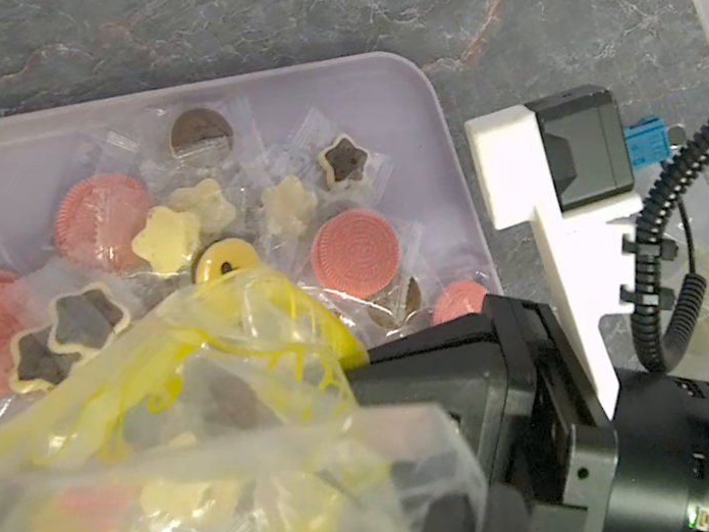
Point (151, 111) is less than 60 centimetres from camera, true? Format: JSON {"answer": true}
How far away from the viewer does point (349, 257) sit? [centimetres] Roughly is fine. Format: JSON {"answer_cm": 37}
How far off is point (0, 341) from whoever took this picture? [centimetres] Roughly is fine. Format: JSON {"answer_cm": 33}
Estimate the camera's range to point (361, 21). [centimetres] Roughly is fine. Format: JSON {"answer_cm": 42}
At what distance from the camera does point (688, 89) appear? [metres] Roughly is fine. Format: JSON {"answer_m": 0.53}
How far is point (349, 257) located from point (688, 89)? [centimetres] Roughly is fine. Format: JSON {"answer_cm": 35}
